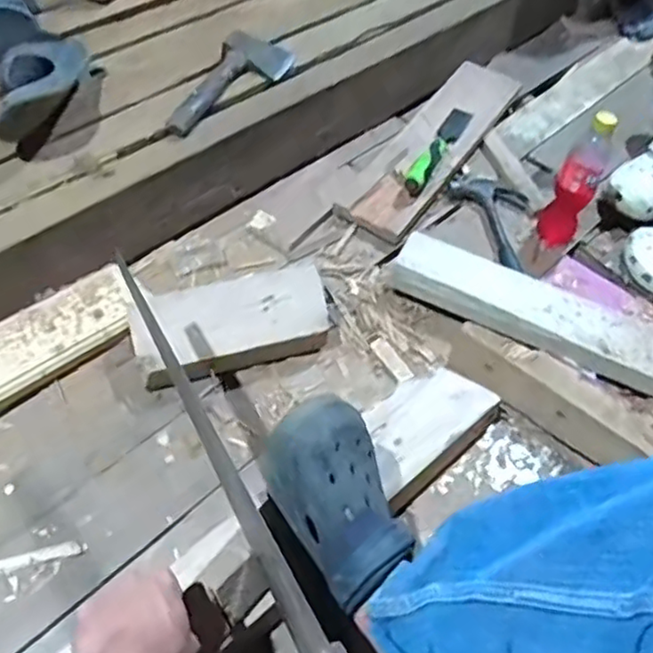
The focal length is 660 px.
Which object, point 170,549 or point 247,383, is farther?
point 247,383

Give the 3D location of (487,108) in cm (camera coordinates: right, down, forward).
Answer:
(28.6, -38.7, 116.0)

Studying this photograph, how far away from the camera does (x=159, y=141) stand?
3.034 ft

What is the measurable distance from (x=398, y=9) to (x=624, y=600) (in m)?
1.231

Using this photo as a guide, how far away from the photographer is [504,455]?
0.790 m

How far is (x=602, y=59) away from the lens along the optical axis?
135.2 centimetres

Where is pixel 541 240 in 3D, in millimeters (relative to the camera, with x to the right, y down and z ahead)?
(335, -134, 1020)

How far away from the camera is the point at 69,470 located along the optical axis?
2.442 ft

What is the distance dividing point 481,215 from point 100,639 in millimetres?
822

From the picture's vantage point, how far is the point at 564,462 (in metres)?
0.782

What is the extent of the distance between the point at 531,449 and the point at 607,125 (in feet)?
1.485

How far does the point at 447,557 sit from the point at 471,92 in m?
0.931

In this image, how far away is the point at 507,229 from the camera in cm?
103.1

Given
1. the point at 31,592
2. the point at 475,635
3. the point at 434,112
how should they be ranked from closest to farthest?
the point at 475,635 < the point at 31,592 < the point at 434,112

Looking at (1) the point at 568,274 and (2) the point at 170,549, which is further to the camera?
(1) the point at 568,274

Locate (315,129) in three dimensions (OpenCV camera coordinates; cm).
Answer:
(-1.8, -32.1, 106.8)

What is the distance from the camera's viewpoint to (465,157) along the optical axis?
1104mm

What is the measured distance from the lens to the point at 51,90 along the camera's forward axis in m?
0.869

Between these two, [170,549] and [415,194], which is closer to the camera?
[170,549]

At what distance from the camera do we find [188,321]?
0.809 m

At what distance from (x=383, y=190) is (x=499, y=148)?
0.873ft

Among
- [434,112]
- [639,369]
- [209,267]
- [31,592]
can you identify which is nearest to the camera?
[31,592]

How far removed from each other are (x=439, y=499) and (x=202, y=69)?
73.9 centimetres
